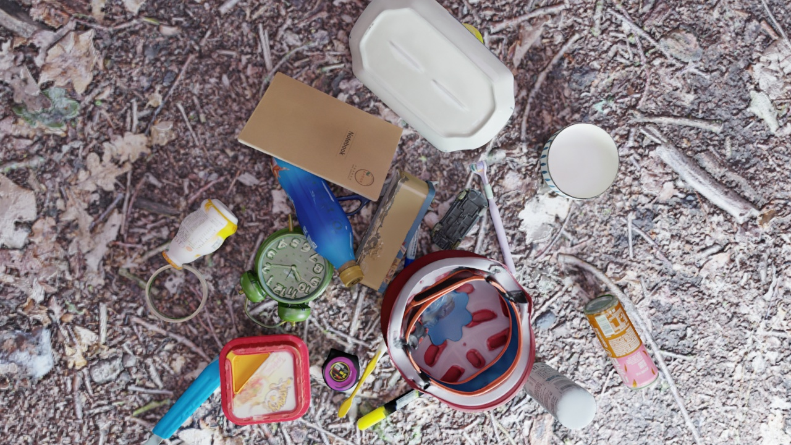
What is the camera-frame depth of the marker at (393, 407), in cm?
87.3
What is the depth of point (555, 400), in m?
0.81
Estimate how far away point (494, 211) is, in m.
0.88
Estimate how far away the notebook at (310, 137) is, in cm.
81.6
